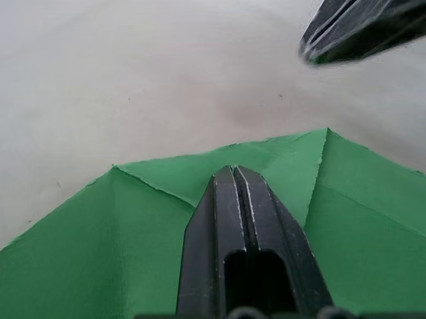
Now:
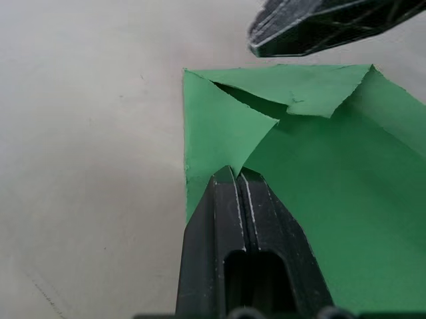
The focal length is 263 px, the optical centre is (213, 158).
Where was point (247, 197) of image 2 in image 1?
on the gripper
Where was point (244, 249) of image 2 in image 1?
on the gripper
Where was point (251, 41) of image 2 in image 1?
moved
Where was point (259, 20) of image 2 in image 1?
moved
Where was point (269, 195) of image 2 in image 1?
on the gripper
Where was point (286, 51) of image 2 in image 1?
moved
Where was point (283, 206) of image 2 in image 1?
on the gripper
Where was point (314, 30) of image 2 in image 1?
moved
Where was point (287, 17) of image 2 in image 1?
moved
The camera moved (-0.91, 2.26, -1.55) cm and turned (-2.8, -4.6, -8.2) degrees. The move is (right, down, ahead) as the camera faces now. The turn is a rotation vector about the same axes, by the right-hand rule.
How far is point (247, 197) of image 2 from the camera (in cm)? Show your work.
Match in image 1: it moves with the camera, so can't triangulate
Estimated depth ≈ 6.9 cm
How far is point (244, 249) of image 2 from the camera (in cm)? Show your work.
Match in image 1: it moves with the camera, so can't triangulate
Estimated depth ≈ 5.8 cm
